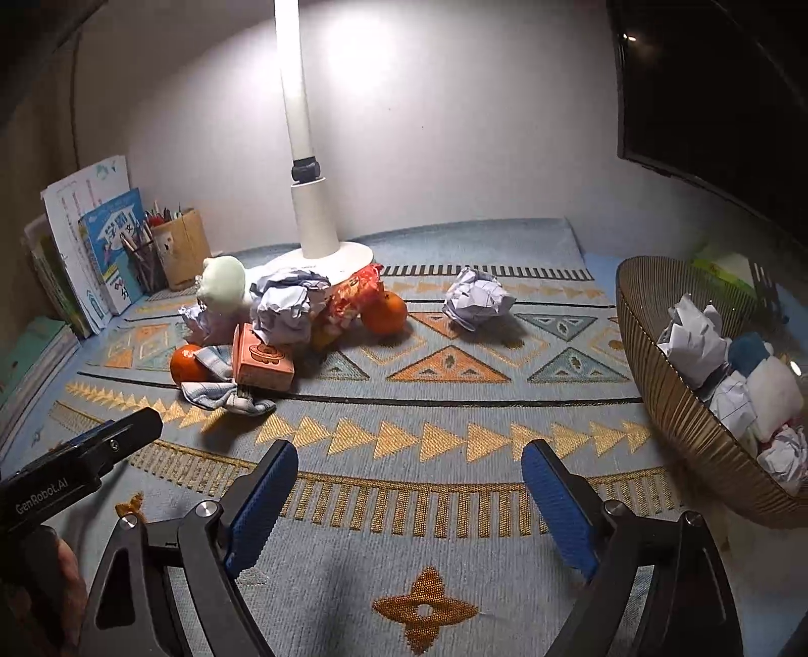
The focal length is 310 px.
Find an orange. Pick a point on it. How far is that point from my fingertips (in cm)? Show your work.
Where the fingertips would meet: pixel (410, 444), depth ≈ 12.9 cm
Orange: pixel (385, 316), depth ≈ 24.3 cm
Forward = object depth − fingertip depth = 24.3 − 12.9 = 11.4 cm
Right of the fingertips ≈ -1.9 cm
Down from the fingertips ≈ -7.0 cm
Total distance = √(forward² + right² + down²) = √(11.4² + (-1.9)² + (-7.0)²) = 13.5 cm
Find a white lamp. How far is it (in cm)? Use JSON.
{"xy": [335, 259], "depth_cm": 36.4}
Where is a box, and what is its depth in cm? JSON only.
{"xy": [181, 240], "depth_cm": 36.4}
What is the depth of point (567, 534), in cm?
6.9
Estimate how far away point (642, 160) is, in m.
0.212
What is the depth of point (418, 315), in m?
0.281
